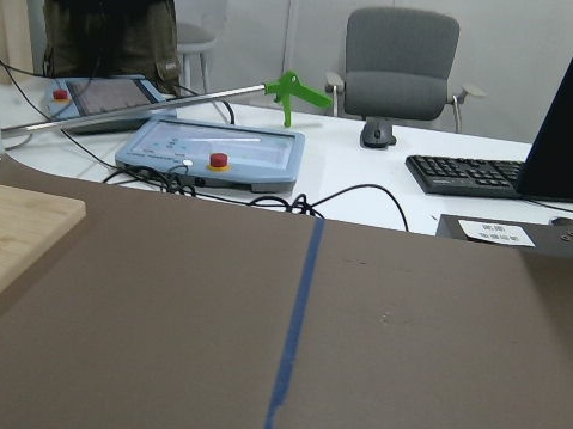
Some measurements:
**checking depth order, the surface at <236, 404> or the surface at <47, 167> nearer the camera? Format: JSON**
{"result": "surface at <236, 404>"}

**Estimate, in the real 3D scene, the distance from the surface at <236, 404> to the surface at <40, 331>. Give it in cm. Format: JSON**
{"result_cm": 15.8}

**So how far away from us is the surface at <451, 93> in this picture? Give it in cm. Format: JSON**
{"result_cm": 239.2}

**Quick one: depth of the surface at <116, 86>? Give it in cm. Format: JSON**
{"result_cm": 119.4}

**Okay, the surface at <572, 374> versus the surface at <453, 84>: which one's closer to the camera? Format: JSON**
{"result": "surface at <572, 374>"}

